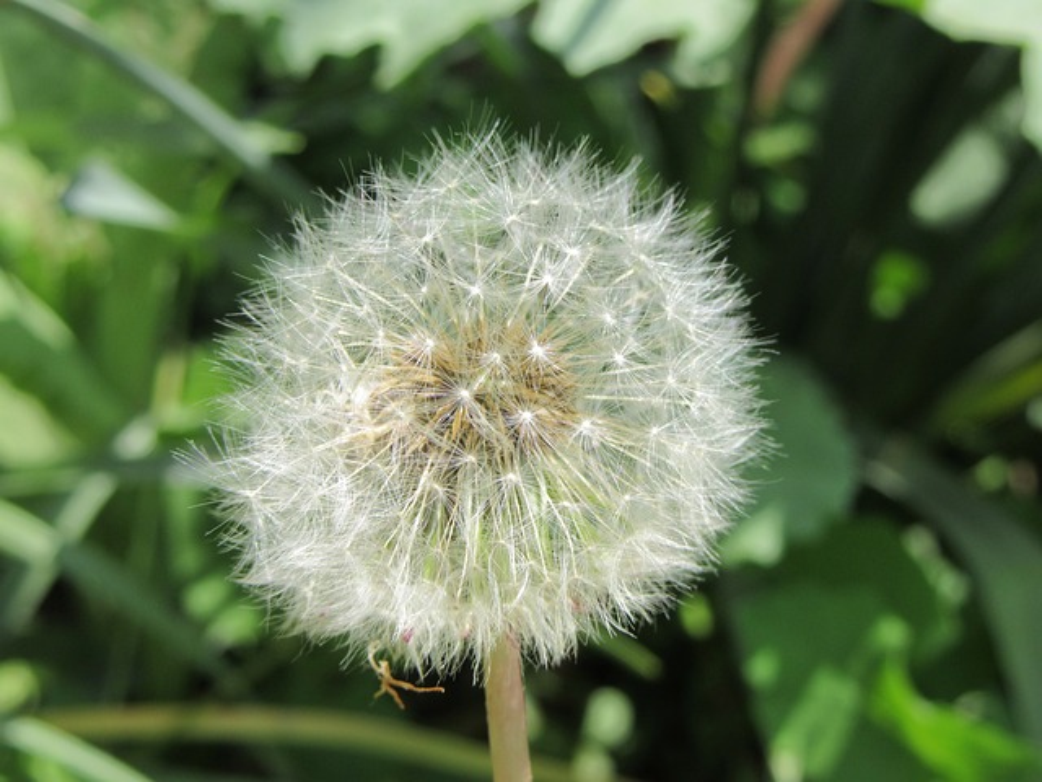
### Can I get the width of the dandelion seed at x=489, y=411? (in m) Reply in plain English.
Width-wise, the dandelion seed at x=489, y=411 comes in at 0.04 meters.

### Which is the more distant of the dandelion seed at x=489, y=411 and the broad green leaf at x=796, y=468? Reply in plain English.
Of the dandelion seed at x=489, y=411 and the broad green leaf at x=796, y=468, the camera is farther from the broad green leaf.

